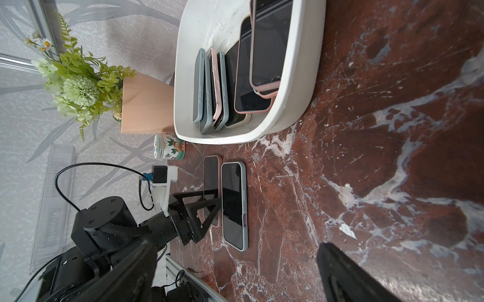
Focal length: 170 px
Along its own axes, the gripper should go toward the pink-cased phone at (212, 52) by two inches left and four inches up.
Measured along the approach axis, the fingertips are short of the pink-cased phone at (212, 52) by fourteen inches.
